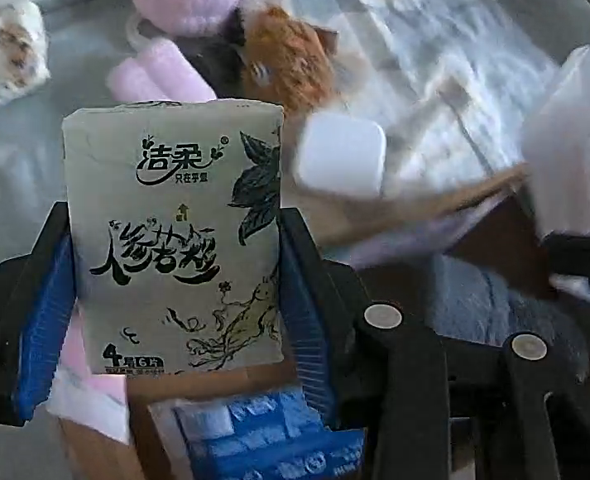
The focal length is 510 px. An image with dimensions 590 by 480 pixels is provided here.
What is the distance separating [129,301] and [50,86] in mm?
295

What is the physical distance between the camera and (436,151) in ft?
1.116

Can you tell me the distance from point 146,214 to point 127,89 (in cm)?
24.6

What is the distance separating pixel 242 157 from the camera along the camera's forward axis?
0.353ft

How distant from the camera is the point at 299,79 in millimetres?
326

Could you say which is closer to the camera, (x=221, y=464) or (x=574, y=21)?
(x=221, y=464)

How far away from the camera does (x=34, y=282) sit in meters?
0.086

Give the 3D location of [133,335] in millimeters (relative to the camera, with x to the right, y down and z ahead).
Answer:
(-36, 23, 112)

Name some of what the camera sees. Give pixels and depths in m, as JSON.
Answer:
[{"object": "tissue pack", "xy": [175, 237], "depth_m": 0.108}]

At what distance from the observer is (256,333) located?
118 millimetres

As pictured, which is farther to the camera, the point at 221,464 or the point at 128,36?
the point at 128,36

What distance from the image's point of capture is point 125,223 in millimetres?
106

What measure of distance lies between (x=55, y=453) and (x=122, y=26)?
31.6 cm

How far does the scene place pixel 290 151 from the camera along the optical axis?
1.103ft

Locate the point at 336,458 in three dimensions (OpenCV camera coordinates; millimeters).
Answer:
(29, 126, 273)

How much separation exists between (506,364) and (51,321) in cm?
8.2

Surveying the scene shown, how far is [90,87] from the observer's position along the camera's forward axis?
1.104 feet
